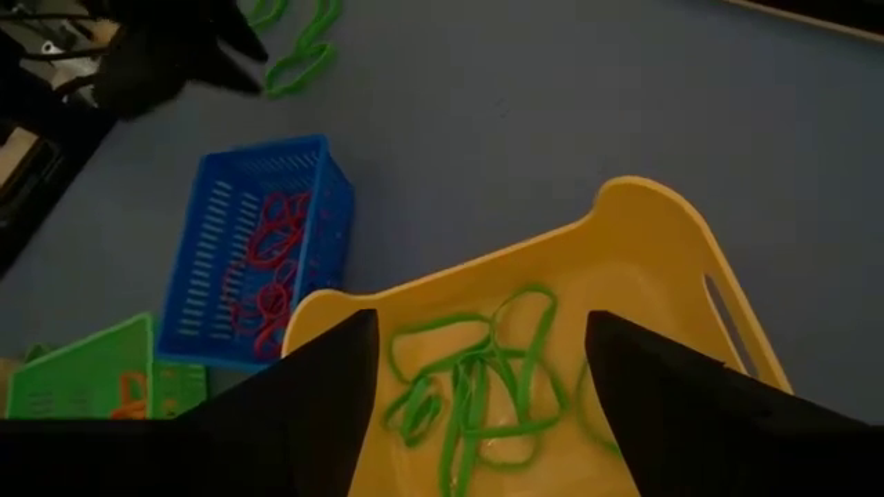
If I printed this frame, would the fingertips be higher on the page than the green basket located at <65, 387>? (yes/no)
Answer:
Yes.
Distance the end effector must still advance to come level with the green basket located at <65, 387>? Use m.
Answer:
About 0.204 m.
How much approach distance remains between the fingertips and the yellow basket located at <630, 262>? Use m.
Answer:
About 0.135 m.
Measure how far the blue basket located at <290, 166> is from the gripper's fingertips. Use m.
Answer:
About 0.263 m.
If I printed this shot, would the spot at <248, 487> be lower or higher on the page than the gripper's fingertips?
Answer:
Lower.
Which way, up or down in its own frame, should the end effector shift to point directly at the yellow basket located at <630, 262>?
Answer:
Down.
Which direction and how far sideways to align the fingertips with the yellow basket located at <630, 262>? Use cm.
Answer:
9.2 cm to the right.
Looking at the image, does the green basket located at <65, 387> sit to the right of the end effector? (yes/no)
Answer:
No.
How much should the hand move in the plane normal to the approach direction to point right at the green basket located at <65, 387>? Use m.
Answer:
0.323 m to the left, 0.177 m down.
